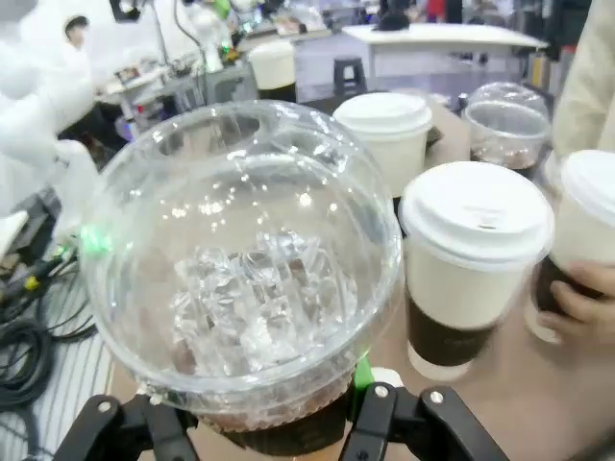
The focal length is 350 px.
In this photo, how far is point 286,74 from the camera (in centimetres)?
59.5

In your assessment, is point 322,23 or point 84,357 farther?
point 322,23

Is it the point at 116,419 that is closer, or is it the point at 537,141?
the point at 116,419

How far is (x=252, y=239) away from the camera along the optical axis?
0.090 meters

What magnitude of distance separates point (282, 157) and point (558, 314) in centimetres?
26.5

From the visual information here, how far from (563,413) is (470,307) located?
16.4 centimetres

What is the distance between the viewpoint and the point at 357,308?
3.19 inches

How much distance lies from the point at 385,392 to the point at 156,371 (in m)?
0.065

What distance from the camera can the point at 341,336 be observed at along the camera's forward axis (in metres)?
0.077

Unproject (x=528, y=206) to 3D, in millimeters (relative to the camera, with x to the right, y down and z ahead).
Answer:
(116, -18, 158)

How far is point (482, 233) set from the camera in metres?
0.149

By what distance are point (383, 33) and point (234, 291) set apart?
6.686ft

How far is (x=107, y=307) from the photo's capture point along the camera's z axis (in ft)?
0.251

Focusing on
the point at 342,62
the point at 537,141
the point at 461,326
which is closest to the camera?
the point at 461,326

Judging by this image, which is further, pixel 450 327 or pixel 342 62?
pixel 342 62

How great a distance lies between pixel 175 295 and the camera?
3.26 inches

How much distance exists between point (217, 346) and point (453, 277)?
0.134m

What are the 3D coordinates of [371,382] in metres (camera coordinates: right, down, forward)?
(0.020, 0.045, 0.102)

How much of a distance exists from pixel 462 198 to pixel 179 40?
2580 mm

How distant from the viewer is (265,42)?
2045 mm

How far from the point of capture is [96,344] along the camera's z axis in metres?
0.516

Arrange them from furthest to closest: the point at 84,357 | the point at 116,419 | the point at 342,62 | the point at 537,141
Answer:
the point at 342,62
the point at 84,357
the point at 537,141
the point at 116,419

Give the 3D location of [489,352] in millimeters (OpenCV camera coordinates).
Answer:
(162, 101, 272)
